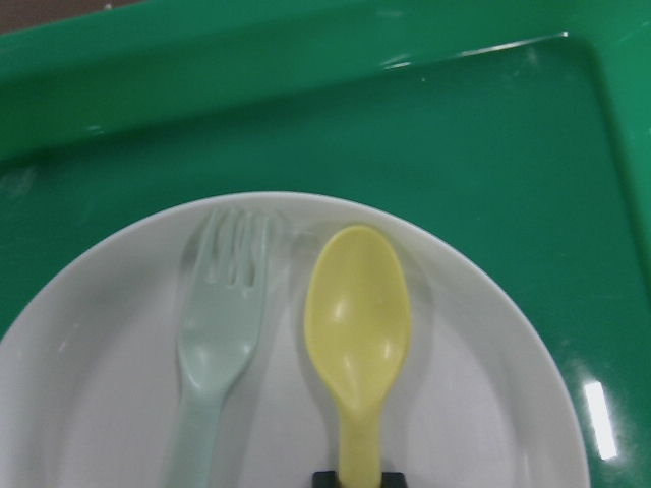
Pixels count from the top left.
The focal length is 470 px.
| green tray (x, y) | 458,133 |
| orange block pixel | Not in the image |
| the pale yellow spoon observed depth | 15 cm |
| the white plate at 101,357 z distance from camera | 15 cm |
